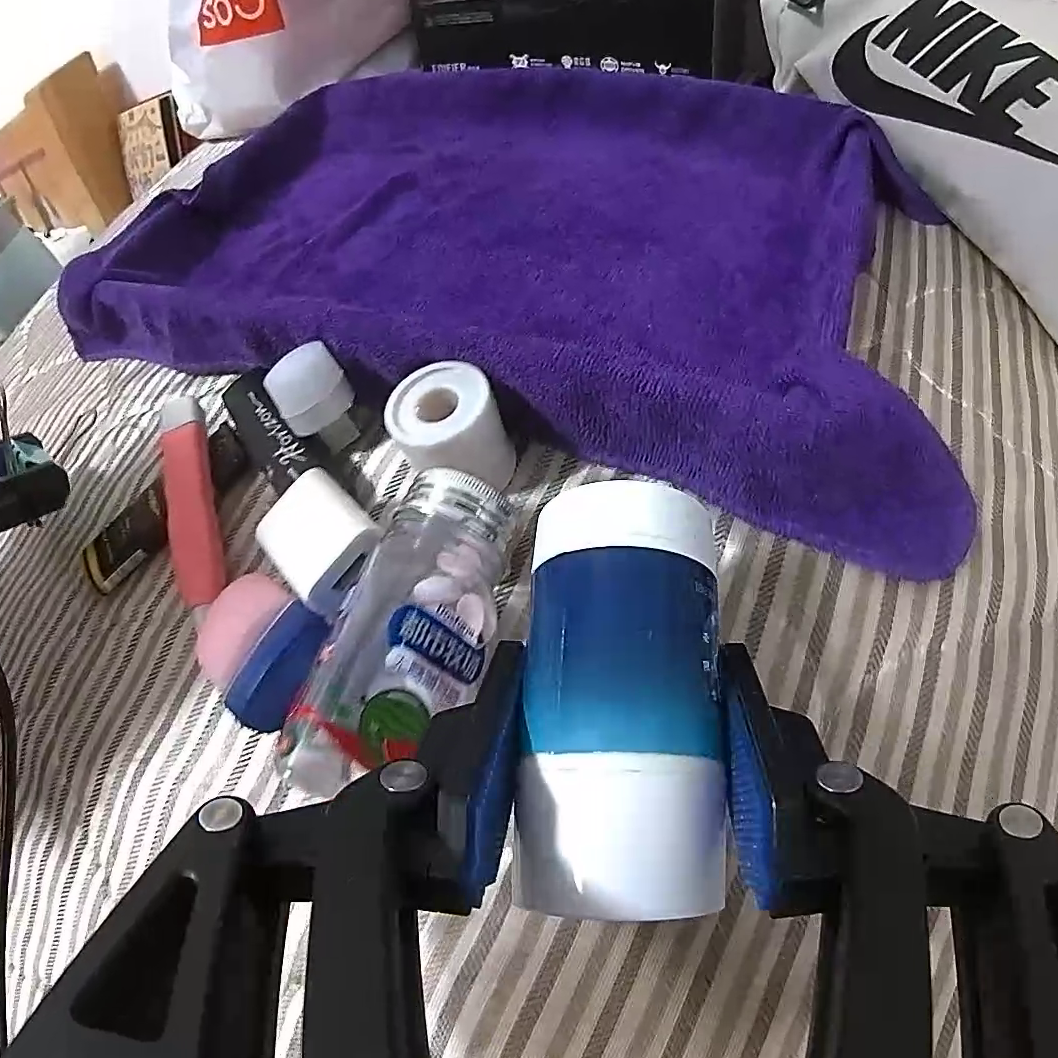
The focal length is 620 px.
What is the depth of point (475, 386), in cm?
15.4
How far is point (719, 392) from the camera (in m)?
0.138
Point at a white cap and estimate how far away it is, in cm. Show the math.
Pixel: (445, 421)
Opposite edges: (402, 450), (498, 414)
Apparent span = √((498 - 402)² + (450 - 414)²) = 103 px
True span ≈ 2.6 cm
Depth = focal length · true span / apparent span = 620 · 2.6 / 103 = 15.7 cm
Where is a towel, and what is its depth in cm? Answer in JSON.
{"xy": [645, 254], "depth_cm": 22.0}
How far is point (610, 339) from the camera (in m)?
0.195
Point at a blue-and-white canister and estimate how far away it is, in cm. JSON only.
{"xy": [622, 741], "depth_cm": 8.4}
